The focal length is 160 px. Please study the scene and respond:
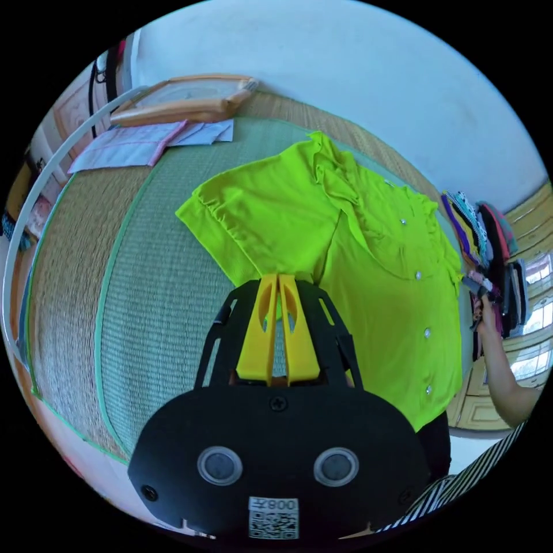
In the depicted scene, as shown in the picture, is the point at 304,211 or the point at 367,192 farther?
the point at 367,192

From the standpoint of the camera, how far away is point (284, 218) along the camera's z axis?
229 millimetres

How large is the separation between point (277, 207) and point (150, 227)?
0.19 meters

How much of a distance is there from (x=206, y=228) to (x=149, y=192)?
0.14 m

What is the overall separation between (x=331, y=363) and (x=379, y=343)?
0.758 feet

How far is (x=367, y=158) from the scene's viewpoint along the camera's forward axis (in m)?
0.38

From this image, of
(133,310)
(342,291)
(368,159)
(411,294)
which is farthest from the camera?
(368,159)

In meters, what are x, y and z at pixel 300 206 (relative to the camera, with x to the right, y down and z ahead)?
(0.035, -0.119, 0.243)

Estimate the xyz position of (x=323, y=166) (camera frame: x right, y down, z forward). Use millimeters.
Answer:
(86, -220, 259)

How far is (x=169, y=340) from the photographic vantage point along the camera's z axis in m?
0.16

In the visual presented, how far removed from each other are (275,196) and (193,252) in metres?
0.15

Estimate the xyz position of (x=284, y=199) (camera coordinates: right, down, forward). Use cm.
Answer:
(0.9, -13.0, 23.8)

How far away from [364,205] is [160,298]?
15.26 inches

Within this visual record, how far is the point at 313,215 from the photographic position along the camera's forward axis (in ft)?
0.80

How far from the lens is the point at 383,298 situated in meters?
0.25

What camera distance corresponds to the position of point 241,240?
19.7 cm

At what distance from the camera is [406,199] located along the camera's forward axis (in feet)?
1.25

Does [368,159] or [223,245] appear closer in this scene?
[223,245]

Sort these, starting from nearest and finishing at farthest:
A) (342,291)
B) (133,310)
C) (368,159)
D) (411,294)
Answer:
1. (133,310)
2. (342,291)
3. (411,294)
4. (368,159)

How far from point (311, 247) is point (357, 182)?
9.07 inches

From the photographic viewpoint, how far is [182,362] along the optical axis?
0.16 meters

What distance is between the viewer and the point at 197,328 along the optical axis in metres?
0.17
